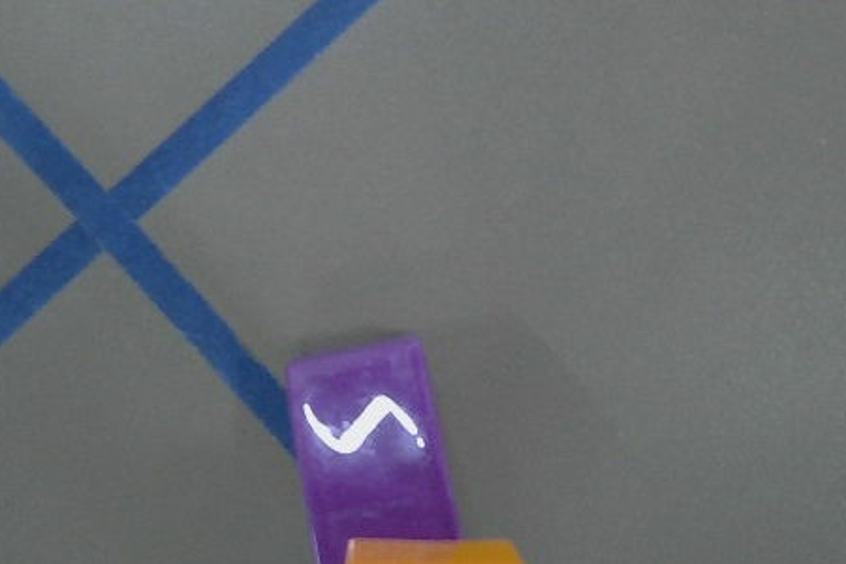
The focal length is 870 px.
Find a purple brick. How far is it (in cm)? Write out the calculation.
Position in the image: (360, 403)
Edge pixels: (310, 509), (448, 482)
Apparent size = √((448 - 310)² + (509 - 482)²) = 141 px
Actual size ≈ 3.0 cm
Depth = focal length · actual size / apparent size = 870 · 3.0 / 141 = 18.5 cm
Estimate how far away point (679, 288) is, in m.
0.21
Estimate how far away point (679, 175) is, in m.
0.21
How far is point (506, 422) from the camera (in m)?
0.21
